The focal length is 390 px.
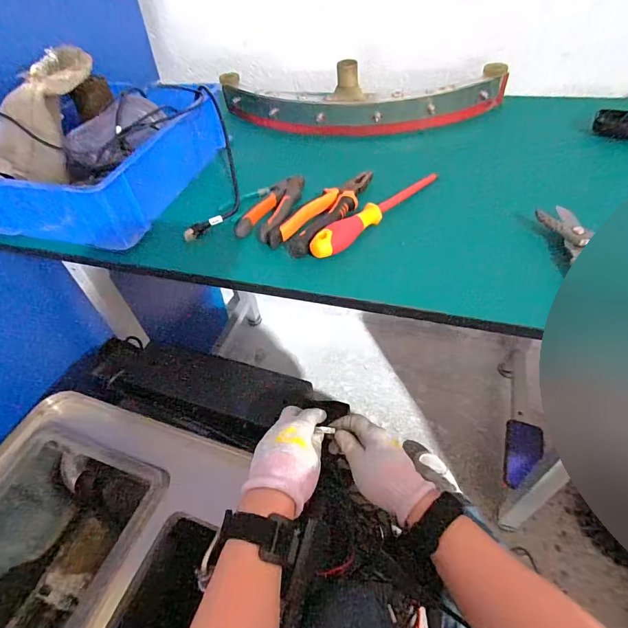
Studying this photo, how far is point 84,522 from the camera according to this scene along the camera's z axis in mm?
584

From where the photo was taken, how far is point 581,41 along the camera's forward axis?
0.691m

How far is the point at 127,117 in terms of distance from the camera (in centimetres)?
55.3

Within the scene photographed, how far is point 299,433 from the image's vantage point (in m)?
0.412

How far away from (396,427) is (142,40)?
3.550ft

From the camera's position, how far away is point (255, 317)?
1388 millimetres

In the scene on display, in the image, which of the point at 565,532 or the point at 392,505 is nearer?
the point at 392,505

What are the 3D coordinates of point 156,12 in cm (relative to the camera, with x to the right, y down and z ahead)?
(-35.8, -68.7, 89.2)

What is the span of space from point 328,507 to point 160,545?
25.6 centimetres

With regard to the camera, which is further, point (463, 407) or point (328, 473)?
point (463, 407)

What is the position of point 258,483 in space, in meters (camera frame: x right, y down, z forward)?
(-0.051, 0.158, 0.365)

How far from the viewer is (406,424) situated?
110.9 centimetres

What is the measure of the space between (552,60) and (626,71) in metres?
0.124

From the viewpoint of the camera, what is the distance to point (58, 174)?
53.1 cm

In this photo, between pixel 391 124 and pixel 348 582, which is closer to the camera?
pixel 348 582

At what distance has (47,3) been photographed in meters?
0.593

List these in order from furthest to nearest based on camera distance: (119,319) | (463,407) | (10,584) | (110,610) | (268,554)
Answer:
(463,407)
(119,319)
(10,584)
(110,610)
(268,554)

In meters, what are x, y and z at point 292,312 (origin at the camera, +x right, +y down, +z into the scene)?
(-0.078, -0.004, 1.410)

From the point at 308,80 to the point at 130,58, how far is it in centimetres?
37.5

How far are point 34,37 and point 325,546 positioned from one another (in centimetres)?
87.0

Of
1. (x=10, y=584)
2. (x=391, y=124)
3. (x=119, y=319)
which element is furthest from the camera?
(x=119, y=319)

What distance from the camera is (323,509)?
0.586 metres

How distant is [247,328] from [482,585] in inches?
44.59
